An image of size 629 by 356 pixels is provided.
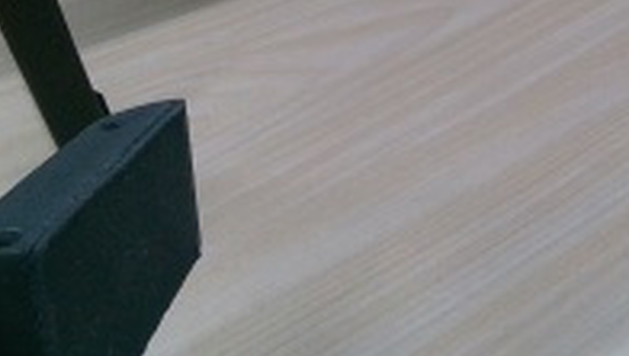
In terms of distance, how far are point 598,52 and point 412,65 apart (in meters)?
0.05

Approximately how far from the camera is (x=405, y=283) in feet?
0.45

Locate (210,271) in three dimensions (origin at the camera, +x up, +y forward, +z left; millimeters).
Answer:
(-18, 148, 20)

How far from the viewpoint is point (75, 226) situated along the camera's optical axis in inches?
2.70

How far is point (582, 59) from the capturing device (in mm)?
185

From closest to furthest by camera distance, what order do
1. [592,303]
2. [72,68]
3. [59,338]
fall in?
[59,338] < [592,303] < [72,68]

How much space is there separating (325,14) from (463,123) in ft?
0.22

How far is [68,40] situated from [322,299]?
7.3 cm

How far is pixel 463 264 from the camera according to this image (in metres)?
0.14

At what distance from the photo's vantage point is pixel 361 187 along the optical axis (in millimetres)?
159

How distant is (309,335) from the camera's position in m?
0.13

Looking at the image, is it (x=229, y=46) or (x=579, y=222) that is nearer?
(x=579, y=222)

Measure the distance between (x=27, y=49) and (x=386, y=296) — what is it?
86 millimetres

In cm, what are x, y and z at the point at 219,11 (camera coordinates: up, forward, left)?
(5.3, 22.4, 2.9)

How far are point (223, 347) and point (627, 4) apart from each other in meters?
0.16

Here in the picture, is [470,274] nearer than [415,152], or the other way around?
[470,274]

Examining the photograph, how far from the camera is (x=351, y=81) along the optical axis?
0.619ft

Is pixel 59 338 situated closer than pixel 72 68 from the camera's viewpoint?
Yes

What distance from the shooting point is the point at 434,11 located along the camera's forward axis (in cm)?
21.1

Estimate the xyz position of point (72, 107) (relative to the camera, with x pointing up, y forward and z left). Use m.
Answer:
(0.016, 0.157, 0.051)

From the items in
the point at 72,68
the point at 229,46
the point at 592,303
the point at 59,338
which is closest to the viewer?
the point at 59,338

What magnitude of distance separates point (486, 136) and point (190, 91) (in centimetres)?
8.1

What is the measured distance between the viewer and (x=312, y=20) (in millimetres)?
214
